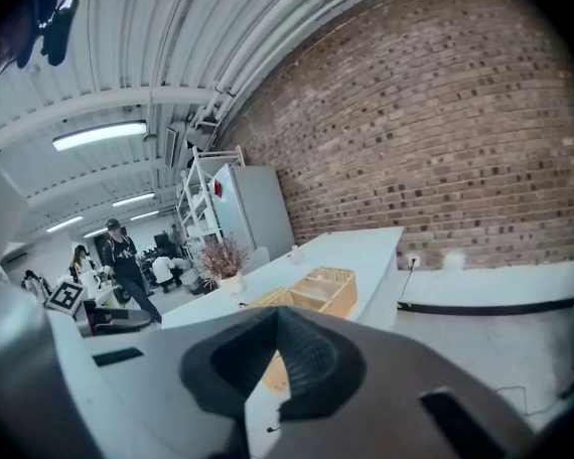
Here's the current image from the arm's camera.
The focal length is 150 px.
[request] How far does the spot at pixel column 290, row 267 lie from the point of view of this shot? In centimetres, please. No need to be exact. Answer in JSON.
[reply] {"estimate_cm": 74}
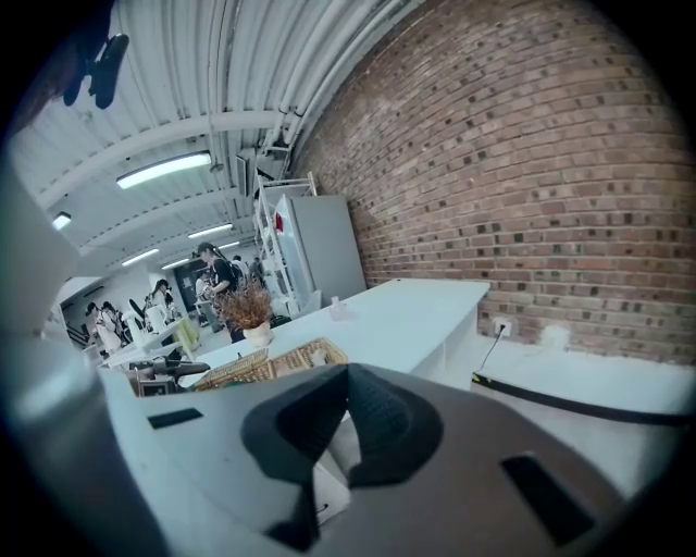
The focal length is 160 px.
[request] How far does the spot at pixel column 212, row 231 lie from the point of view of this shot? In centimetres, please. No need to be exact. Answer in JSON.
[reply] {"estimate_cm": 341}
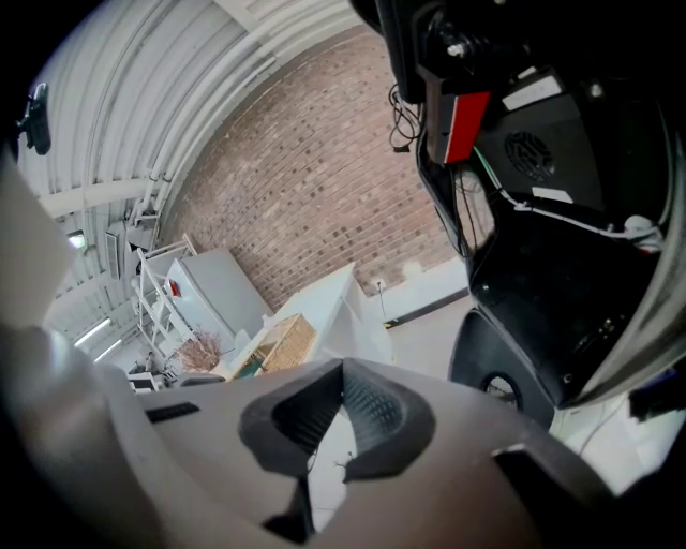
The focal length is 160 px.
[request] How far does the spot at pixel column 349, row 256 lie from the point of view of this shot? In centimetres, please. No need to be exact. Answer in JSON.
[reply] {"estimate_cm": 129}
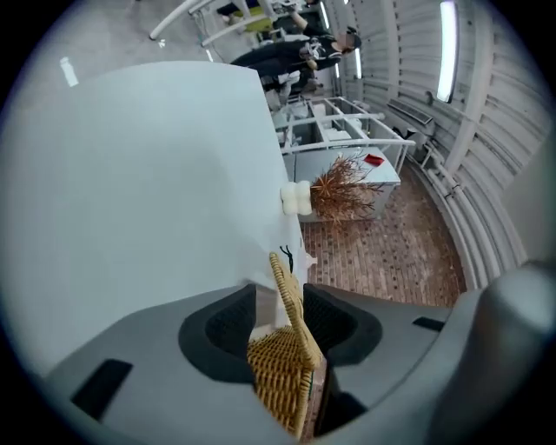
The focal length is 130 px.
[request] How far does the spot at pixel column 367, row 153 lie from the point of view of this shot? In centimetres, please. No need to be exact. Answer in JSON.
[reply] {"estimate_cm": 100}
